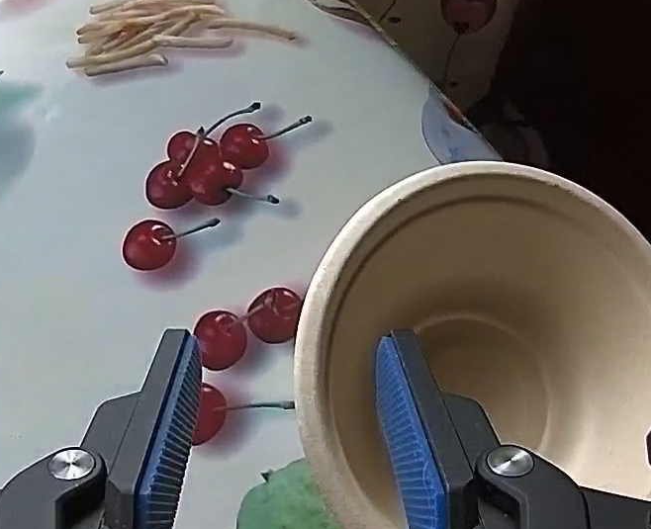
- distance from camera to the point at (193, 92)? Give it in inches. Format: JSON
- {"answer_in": 8.8}
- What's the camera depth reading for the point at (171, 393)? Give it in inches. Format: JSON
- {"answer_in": 4.0}
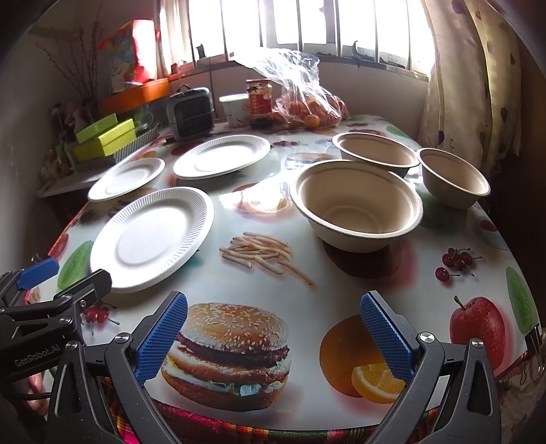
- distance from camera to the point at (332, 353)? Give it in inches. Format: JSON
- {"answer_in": 4.8}
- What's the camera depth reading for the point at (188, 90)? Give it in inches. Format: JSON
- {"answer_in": 16.0}
